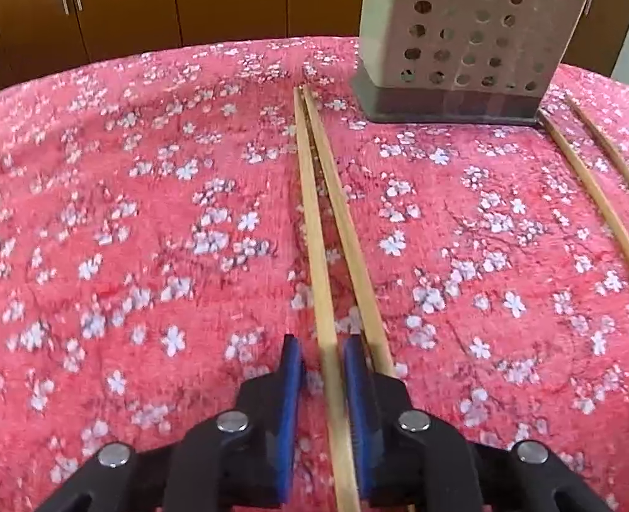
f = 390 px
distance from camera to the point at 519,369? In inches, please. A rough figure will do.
5 in
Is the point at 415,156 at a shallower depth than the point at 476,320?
No
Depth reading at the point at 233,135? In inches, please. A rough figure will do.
8 in
